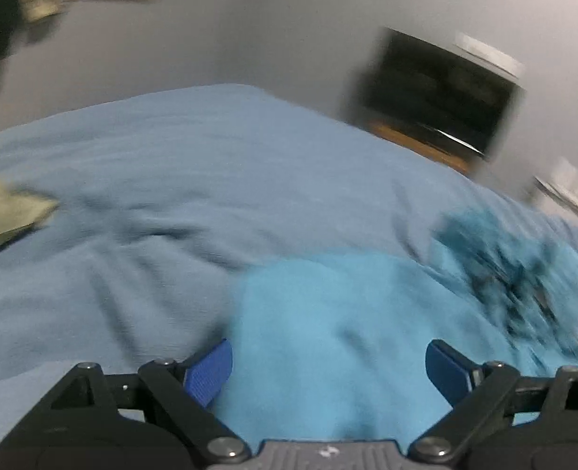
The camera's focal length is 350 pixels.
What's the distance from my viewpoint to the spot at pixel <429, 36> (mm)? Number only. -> 1773
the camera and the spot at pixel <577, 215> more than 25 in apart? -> yes
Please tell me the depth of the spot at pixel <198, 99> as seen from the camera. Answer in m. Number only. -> 0.943
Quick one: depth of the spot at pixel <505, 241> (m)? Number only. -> 0.529
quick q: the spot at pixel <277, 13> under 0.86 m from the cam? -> no
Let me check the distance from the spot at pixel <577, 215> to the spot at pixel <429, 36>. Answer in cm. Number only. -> 140.1
